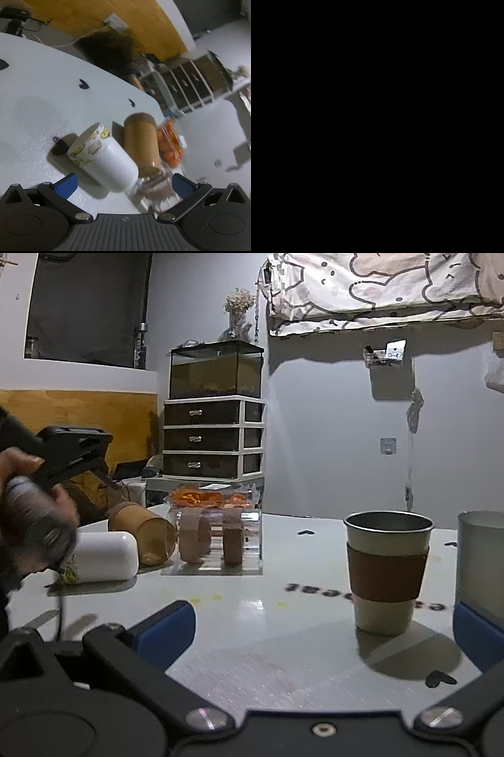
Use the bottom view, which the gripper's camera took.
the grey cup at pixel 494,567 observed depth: 282 mm
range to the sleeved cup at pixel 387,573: 320 mm
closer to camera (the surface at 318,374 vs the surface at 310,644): The surface at 310,644
